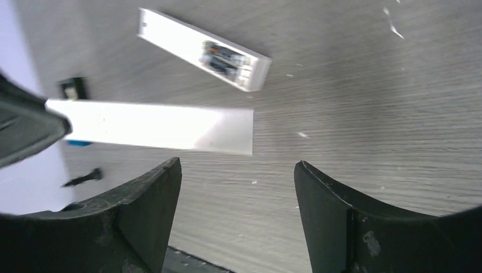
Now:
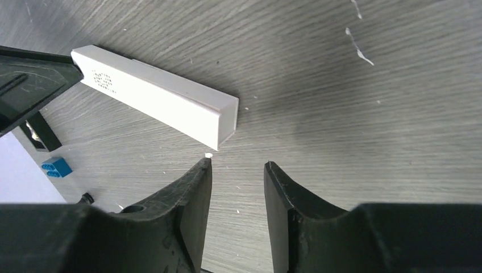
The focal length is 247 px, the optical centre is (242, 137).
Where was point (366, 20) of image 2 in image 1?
[402, 4]
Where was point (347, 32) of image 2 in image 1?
[386, 12]
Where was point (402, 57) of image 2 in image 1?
[426, 32]
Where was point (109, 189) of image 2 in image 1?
[124, 163]
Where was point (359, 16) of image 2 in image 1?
[397, 1]
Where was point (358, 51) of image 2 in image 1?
[392, 27]
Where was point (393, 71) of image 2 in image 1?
[418, 43]
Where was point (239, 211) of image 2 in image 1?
[256, 181]
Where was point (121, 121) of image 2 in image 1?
[164, 89]
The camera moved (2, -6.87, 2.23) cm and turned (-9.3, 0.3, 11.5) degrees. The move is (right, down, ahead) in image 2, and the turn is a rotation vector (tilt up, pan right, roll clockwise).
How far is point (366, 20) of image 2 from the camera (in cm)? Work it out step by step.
Match in image 1: (402, 4)
Lens distortion: small
Corrected for the turn = (402, 4) rotated by (9.3, -0.3, -11.5) degrees = (382, -87)
Disparity in y = -87 - 20 = -107 px
Pixels from centre = -87 - 137 = -224 px
Depth = (focal length * move down - pixels from centre * move ahead) / disparity = (247 * (-6.87) - (-224) * 2.23) / (-107) = (-1696.89 - (-499.52)) / (-107) = -1197.37 / (-107) = 11.2 cm
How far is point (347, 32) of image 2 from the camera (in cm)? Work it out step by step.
Match in image 1: (386, 12)
Lens distortion: small
Corrected for the turn = (386, 12) rotated by (9.3, -0.3, -11.5) degrees = (366, -73)
Disparity in y = -73 - 32 = -105 px
Pixels from centre = -73 - 137 = -210 px
Depth = (focal length * move down - pixels from centre * move ahead) / disparity = (247 * (-6.87) - (-210) * 2.23) / (-105) = (-1696.89 - (-468.3)) / (-105) = -1228.59 / (-105) = 11.7 cm
